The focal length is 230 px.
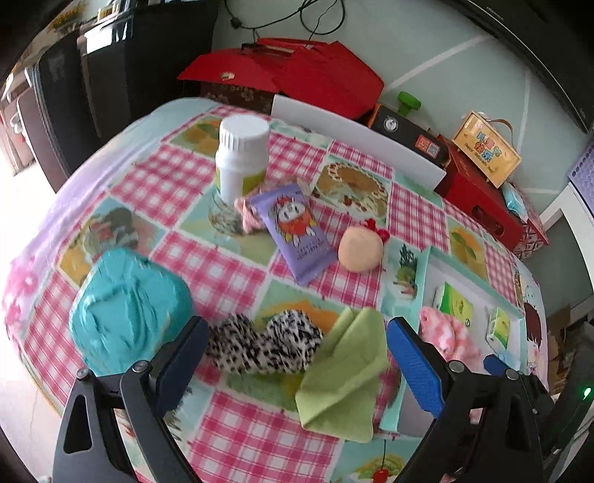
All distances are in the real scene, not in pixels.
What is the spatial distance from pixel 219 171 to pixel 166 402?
21.7 centimetres

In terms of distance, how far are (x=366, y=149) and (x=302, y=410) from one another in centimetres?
46.0

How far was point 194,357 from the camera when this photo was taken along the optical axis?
8.8cm

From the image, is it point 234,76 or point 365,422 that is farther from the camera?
point 234,76

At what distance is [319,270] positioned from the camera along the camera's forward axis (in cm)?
24.1

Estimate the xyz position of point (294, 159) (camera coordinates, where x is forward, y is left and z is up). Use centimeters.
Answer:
(33.3, 0.2, 14.9)

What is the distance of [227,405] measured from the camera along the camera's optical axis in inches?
6.26

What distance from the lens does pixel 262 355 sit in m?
0.148

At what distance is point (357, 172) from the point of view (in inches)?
13.69

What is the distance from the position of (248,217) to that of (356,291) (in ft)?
0.470

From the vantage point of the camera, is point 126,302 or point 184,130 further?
point 184,130

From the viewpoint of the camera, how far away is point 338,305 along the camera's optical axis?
227 millimetres

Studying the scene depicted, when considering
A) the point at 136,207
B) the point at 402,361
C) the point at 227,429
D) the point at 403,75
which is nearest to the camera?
the point at 402,361

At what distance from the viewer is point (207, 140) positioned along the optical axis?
31.4cm

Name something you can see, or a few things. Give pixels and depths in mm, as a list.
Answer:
- leopard-print scrunchie (264, 343): 158 mm
- teal pouch (128, 310): 102 mm
- green cloth (343, 366): 187 mm

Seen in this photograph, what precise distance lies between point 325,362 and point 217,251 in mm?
152

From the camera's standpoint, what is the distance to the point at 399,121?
0.364 metres

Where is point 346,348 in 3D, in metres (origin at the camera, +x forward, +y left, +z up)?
(0.192, -0.046, -0.084)
